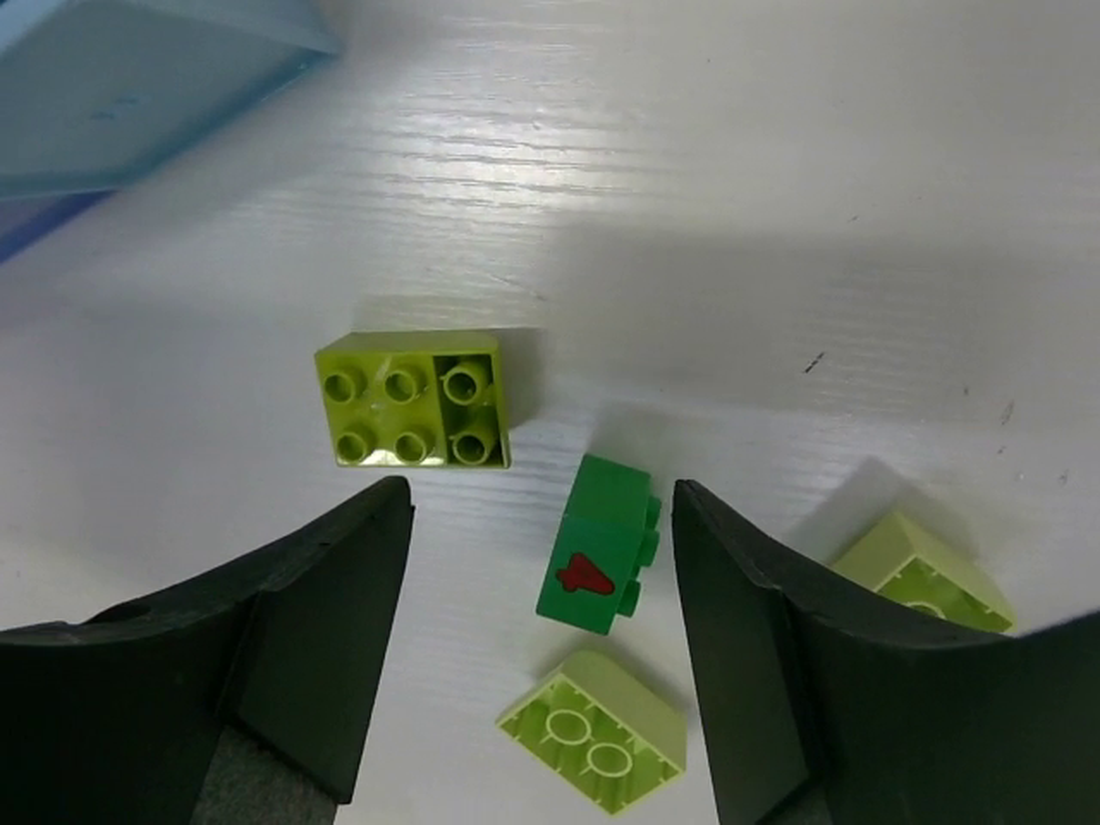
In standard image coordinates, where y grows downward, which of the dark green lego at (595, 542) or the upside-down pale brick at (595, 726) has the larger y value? the upside-down pale brick
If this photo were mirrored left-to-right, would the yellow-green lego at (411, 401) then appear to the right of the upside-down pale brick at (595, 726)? yes
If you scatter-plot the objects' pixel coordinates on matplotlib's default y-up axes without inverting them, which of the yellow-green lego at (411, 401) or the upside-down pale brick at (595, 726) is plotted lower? the yellow-green lego
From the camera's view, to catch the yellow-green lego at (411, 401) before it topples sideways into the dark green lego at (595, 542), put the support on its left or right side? right
